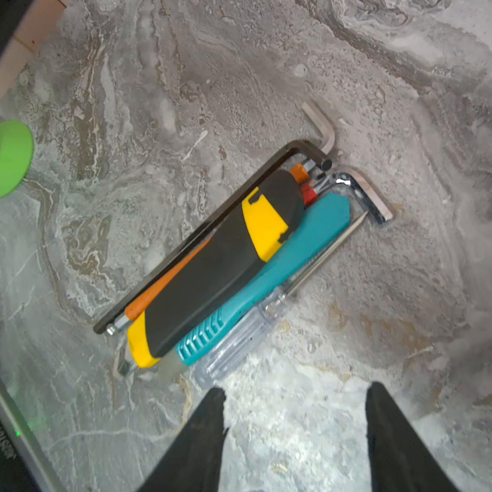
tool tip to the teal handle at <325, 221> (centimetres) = 11.1
